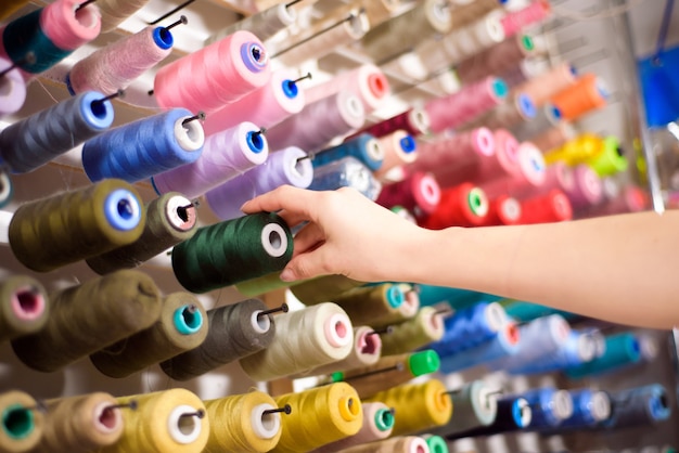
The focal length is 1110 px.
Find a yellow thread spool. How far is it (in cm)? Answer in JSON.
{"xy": [417, 406], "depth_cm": 93.1}
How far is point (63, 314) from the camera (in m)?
0.701
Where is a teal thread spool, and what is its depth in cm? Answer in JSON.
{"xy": [232, 251], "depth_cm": 78.9}
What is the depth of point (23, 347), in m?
0.715
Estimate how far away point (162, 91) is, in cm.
84.6
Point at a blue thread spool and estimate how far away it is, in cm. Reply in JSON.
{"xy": [144, 147], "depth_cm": 76.1}
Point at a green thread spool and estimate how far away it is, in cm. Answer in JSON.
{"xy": [91, 320], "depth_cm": 69.4}
